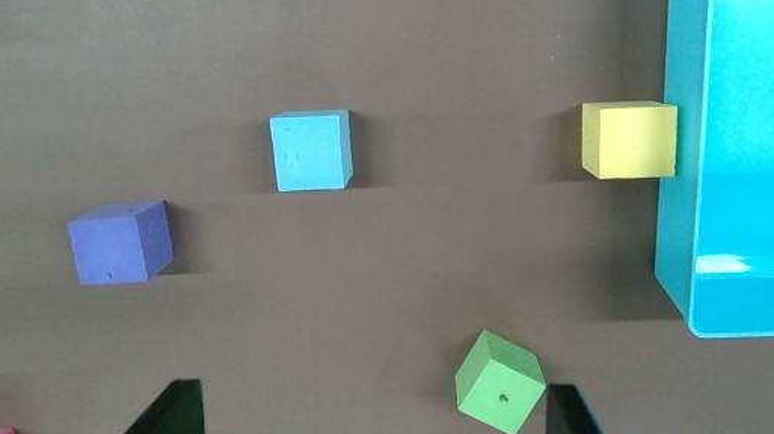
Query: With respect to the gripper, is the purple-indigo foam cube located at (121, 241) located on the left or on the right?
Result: left
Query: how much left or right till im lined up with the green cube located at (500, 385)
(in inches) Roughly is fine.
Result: right by 3
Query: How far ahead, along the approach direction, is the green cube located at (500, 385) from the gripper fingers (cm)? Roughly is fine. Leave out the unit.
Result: 35
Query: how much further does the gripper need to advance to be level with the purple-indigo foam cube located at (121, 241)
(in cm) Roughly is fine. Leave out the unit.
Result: 34
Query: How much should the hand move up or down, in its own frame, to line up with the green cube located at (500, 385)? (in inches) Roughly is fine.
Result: down by 6
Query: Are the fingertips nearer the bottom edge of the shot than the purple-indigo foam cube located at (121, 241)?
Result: yes
